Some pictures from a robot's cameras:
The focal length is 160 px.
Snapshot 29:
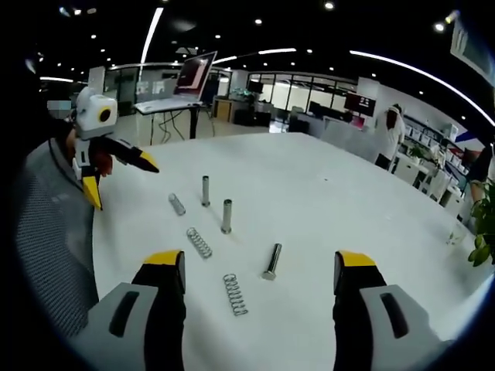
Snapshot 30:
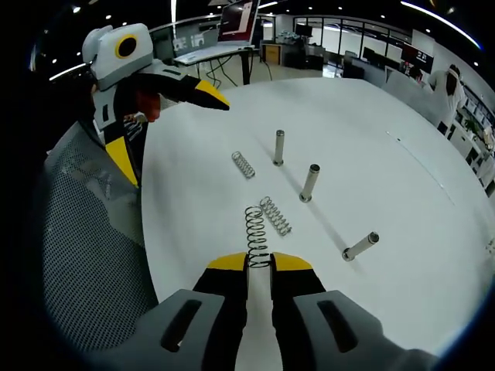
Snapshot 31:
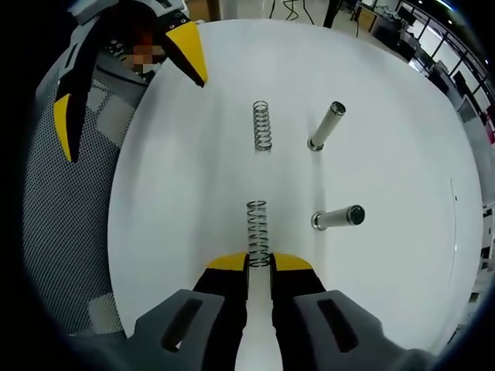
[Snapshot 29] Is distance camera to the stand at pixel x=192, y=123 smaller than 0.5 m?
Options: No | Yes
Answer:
No
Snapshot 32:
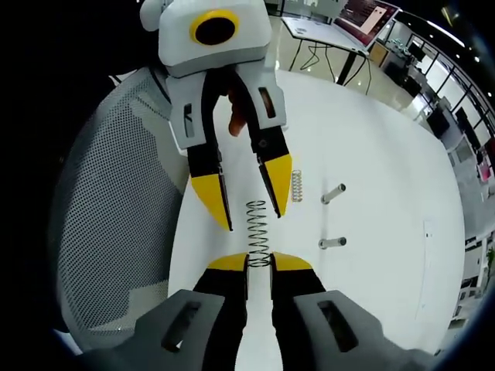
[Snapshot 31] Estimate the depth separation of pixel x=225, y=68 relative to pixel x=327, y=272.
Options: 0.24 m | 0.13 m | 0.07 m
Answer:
0.07 m
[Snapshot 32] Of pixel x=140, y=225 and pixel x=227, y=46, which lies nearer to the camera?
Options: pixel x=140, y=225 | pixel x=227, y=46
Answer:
pixel x=227, y=46
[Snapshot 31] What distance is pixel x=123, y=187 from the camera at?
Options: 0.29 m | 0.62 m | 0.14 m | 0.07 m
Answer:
0.14 m
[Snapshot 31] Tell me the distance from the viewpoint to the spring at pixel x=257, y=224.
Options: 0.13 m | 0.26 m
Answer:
0.13 m
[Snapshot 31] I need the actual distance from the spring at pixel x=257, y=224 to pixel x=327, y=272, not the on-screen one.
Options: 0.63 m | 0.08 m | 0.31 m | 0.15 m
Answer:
0.08 m
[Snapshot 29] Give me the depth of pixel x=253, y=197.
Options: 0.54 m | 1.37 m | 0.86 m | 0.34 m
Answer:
0.34 m
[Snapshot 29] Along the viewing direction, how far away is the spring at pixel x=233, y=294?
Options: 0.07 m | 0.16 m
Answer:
0.16 m
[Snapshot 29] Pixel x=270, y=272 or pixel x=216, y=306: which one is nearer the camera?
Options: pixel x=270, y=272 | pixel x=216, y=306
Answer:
pixel x=216, y=306
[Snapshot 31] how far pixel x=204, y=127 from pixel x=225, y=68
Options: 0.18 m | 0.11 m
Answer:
0.11 m
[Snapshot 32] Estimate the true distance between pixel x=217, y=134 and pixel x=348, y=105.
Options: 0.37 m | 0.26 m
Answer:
0.37 m
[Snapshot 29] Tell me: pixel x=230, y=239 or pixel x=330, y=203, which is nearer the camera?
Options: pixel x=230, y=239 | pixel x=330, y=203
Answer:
pixel x=230, y=239
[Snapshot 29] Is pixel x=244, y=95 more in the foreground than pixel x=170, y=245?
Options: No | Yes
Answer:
No
